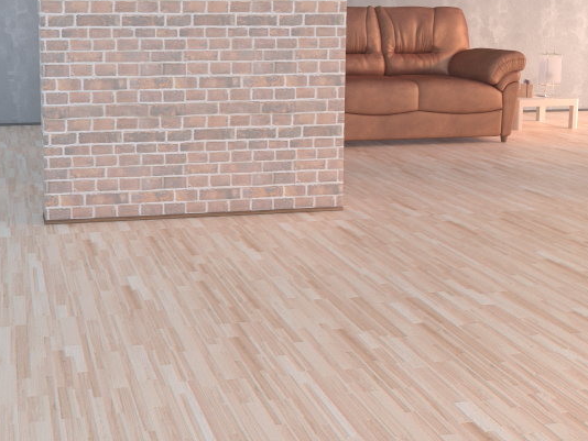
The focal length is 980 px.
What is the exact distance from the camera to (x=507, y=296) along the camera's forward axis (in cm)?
343

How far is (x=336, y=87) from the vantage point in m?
4.61

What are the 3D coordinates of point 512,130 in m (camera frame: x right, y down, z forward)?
(1.71, -0.71, 7.77)

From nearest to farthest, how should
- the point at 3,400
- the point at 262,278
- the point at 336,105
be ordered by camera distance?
the point at 3,400
the point at 262,278
the point at 336,105

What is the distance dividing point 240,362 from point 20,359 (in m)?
0.62

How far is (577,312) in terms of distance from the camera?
3.27 meters

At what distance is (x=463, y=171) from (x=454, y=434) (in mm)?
3691

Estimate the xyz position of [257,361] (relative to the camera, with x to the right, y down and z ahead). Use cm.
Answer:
(-11, 39, 277)

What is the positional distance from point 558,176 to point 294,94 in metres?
1.97

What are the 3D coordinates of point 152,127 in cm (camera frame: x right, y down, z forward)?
(-64, -43, 440)

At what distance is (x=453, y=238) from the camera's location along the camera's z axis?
4.24 metres

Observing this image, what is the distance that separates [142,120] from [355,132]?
2604mm

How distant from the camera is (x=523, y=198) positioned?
5.11 m

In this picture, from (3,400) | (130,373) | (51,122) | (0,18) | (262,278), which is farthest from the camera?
(0,18)

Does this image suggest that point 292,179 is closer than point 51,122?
No

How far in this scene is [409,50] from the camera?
7488 millimetres

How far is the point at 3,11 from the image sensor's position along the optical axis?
7515 mm

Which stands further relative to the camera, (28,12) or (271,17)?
(28,12)

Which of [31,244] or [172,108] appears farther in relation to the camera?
[172,108]

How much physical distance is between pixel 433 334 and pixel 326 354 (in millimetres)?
380

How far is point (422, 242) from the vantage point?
4.16 m

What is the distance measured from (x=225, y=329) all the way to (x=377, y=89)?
13.0 ft

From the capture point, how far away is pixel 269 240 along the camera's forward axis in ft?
13.6
